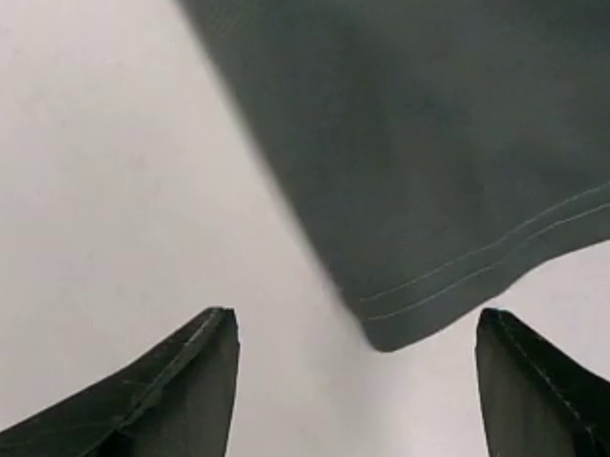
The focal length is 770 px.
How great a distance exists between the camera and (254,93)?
0.18 meters

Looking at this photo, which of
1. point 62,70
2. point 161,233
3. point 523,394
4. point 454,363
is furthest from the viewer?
point 454,363

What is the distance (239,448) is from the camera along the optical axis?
0.740 ft

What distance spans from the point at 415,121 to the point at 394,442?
103mm

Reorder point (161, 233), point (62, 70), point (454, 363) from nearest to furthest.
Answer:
point (62, 70) < point (161, 233) < point (454, 363)

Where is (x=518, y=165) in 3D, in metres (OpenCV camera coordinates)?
(0.055, -0.016, 0.194)

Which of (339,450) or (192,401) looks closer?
(192,401)

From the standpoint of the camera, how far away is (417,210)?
196 mm

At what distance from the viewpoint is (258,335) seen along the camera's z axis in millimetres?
209

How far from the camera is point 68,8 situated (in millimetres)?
165

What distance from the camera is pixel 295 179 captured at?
18.9 cm

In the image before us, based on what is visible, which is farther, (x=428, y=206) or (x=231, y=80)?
(x=428, y=206)

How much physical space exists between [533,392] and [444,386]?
13.2 cm

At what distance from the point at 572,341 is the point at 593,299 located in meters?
0.01

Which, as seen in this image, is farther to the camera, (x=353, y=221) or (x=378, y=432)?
(x=378, y=432)

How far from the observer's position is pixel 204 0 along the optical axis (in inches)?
6.58

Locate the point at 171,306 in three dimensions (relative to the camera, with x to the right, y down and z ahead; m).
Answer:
(-0.034, 0.020, 0.201)

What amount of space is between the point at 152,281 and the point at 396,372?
0.07m

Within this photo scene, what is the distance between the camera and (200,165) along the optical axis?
7.27 inches

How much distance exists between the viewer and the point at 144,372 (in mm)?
109

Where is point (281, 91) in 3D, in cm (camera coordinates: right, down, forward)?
(-0.5, -3.2, 17.9)

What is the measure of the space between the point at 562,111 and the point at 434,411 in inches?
3.84

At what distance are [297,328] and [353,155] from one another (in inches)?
2.03
